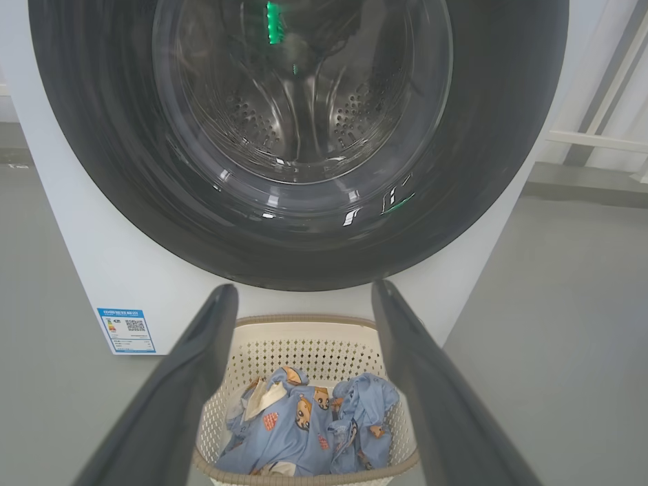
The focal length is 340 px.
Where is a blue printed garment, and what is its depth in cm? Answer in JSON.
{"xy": [365, 395], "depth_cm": 44.4}
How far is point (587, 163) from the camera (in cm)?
145.1
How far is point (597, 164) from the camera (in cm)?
144.5
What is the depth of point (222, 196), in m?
0.401
